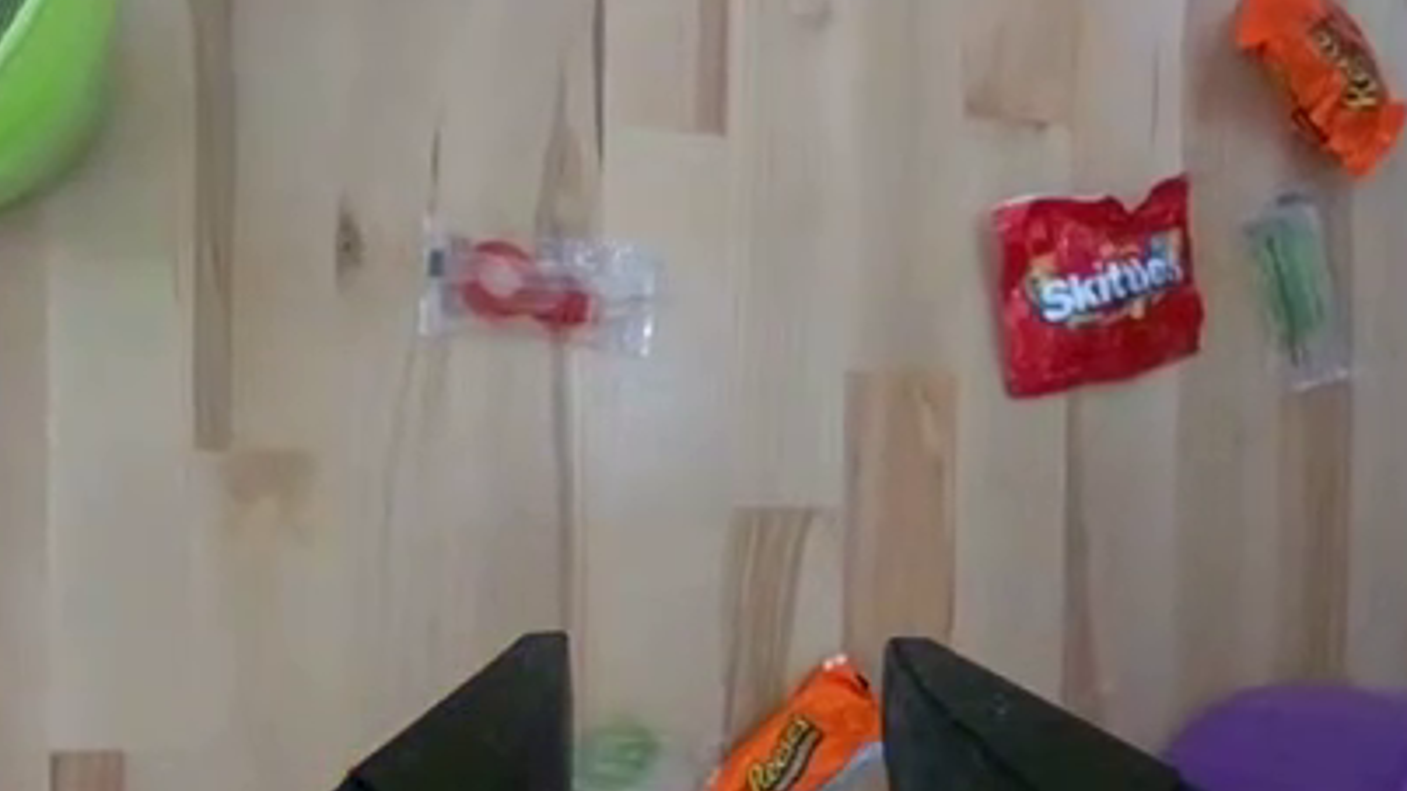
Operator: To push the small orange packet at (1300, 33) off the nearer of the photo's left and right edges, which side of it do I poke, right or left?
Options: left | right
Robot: left
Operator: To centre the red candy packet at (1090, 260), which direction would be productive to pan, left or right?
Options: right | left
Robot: right
